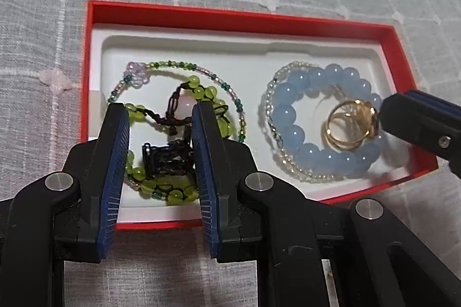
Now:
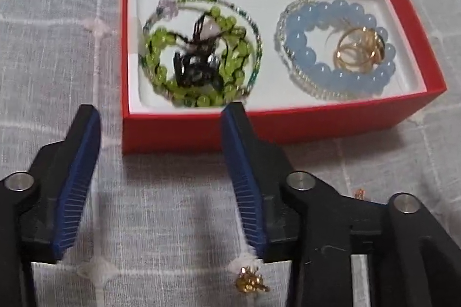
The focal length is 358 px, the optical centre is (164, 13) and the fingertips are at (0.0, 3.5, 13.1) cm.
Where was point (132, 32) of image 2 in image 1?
[93, 108]
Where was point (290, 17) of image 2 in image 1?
[279, 88]
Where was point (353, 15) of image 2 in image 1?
[347, 81]
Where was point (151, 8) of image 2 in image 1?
[118, 73]
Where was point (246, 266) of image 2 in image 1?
out of view
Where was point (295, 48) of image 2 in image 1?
[282, 126]
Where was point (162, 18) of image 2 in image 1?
[130, 86]
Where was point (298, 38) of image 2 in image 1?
[286, 114]
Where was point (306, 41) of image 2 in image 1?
[294, 117]
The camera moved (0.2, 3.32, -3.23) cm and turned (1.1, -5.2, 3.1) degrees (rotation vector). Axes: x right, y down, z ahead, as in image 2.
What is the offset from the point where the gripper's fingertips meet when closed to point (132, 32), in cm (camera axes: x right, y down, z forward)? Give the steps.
Same point in image 1: (93, 108)
Lens distortion: small
With the camera's turn undone = (93, 108) rotated by (-1.1, 5.2, -3.1) degrees = (131, 117)
Shift in y = 117 − 32 = 85 px
Pixels from centre = 117 − 13 = 104 px
Depth = (focal length × move down − pixels from centre × move ahead) / shift = (358 × 3.32 − 104 × (-3.23)) / 85 = (1188.56 − (-335.92)) / 85 = 1524.48 / 85 = 17.9 cm
Right of the camera = (x − centre x) × depth / focal length = (132 − 164) × 17.9 / 358 = -1.6 cm
Down from the camera = (y − centre y) × depth / focal length = (32 − 13) × 17.9 / 358 = 0.9 cm
From the fingertips = (right, down, depth) − fingertips = (-1.6, 0.9, 17.9) − (0.0, 3.5, 13.1) = (-1.6, -2.6, 4.8) cm
If I closed now, would that point be between the fingertips? no
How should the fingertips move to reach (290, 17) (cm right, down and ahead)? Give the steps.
Same point in image 1: (279, 88)
Lens distortion: small
With the camera's turn undone = (279, 88) rotated by (-1.1, 5.2, -3.1) degrees = (321, 90)
Shift in y = 90 − 17 = 73 px
Pixels from centre = 90 − 13 = 77 px
Depth = (focal length × move down − pixels from centre × move ahead) / shift = (358 × 3.32 − 77 × (-3.23)) / 73 = (1188.56 − (-248.71)) / 73 = 1437.27 / 73 = 19.7 cm
Right of the camera ≈ 7.2 cm
Down from the camera ≈ 0.2 cm
From the fingertips = (right, down, depth) − fingertips = (7.2, 0.2, 19.7) − (0.0, 3.5, 13.1) = (7.2, -3.3, 6.6) cm
If I closed now, would that point be between the fingertips? no
